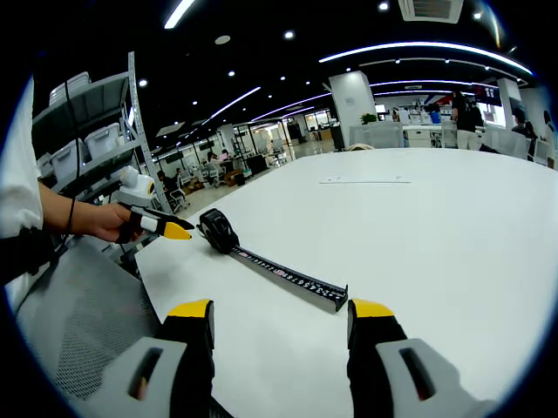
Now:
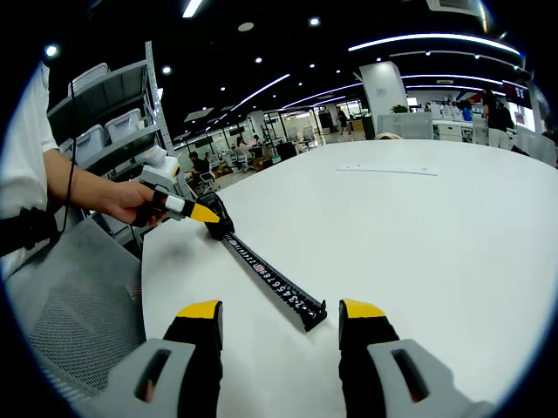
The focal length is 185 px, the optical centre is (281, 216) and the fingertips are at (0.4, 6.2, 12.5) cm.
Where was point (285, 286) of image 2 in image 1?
[309, 282]
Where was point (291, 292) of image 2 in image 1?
[316, 285]
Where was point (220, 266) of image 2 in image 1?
[236, 276]
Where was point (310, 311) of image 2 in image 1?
[336, 295]
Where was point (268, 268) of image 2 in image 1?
[288, 271]
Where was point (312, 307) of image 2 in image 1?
[337, 292]
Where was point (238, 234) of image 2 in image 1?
[244, 247]
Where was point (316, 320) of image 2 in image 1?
[342, 302]
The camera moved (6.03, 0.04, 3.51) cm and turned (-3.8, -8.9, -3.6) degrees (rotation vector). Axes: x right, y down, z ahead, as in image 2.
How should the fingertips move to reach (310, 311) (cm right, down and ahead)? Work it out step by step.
Same point in image 1: (336, 295)
Lens distortion: too large to triangulate
Estimated depth ≈ 13.8 cm
Right of the camera ≈ 2.4 cm
Down from the camera ≈ 7.9 cm
From the fingertips = (right, down, depth) − fingertips = (2.4, 7.9, 13.8) − (0.4, 6.2, 12.5) = (2.0, 1.7, 1.3) cm
Is that point where the fingertips would close? maybe
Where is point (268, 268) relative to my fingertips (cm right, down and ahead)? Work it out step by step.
Same point in image 1: (288, 271)
Lens distortion: small
Without the rotation = (288, 271) rotated by (3.8, 8.9, 3.6) degrees = (314, 260)
Shift in x = 314 − 268 = 46 px
Pixels from centre = 314 − 281 = 33 px
Depth = (focal length × move right − pixels from centre × move ahead) ÷ shift = (185 × 6.03 − 33 × 3.51) ÷ 46 = (1115.55 − 115.83) ÷ 46 = 999.72 ÷ 46 = 21.7 cm
Right of the camera ≈ -1.6 cm
Down from the camera ≈ 6.3 cm
From the fingertips = (right, down, depth) − fingertips = (-1.6, 6.3, 21.7) − (0.4, 6.2, 12.5) = (-2.0, 0.1, 9.2) cm
Is that point where the fingertips would close? no
